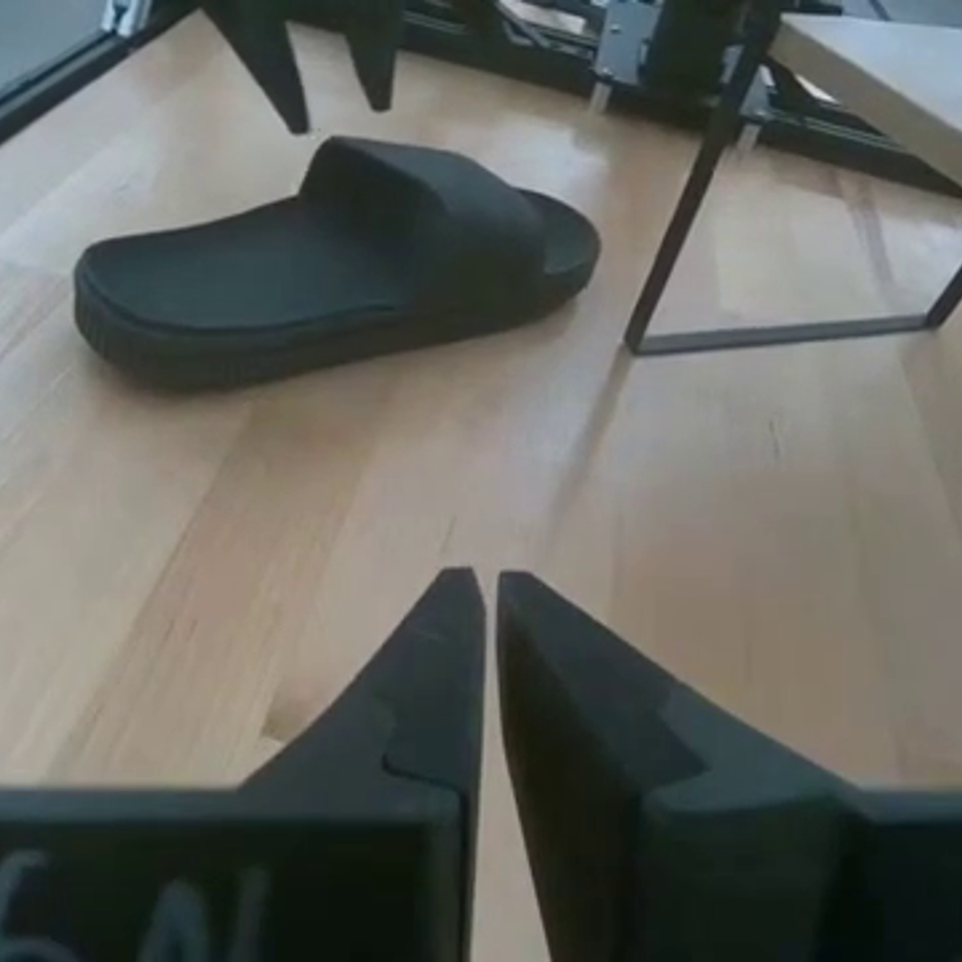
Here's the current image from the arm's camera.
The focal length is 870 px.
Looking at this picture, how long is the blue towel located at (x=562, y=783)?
Not in view

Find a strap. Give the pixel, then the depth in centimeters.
(x=415, y=185), 34.1 centimeters

